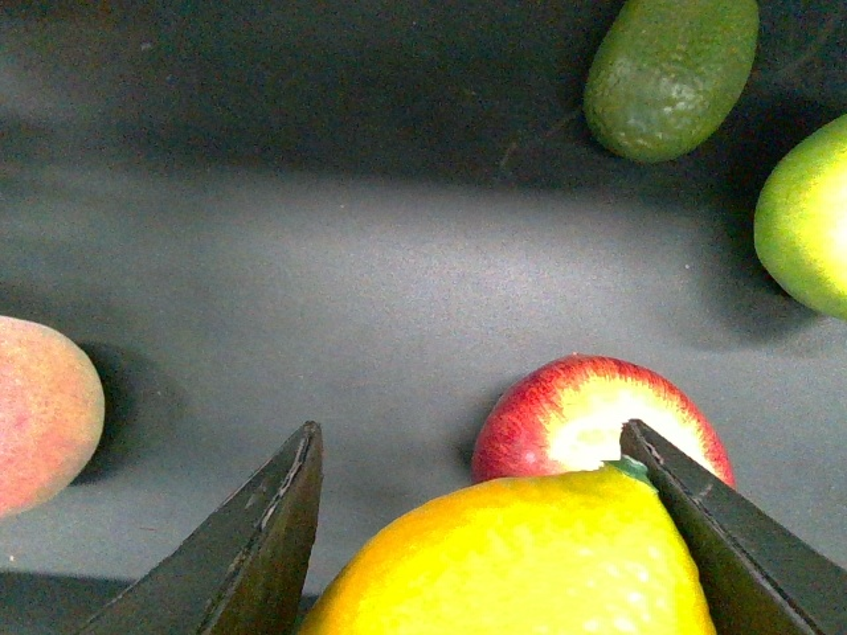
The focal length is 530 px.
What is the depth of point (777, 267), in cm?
20.6
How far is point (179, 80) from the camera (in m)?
0.256
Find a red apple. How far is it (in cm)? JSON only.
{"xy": [582, 412], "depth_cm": 17.2}
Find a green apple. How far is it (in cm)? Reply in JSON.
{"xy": [807, 213], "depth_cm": 19.1}
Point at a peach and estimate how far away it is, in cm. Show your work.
Position in the image: (40, 412)
Opposite edges: (52, 330), (52, 496)
Size in pixels = 496 − 330 = 166 px
Real size ≈ 6.0 cm
Depth = focal length × real size ÷ size in pixels = 530 × 6.0 ÷ 166 = 19.2 cm
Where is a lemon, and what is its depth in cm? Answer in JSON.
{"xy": [530, 557], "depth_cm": 6.8}
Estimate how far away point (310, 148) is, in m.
0.251
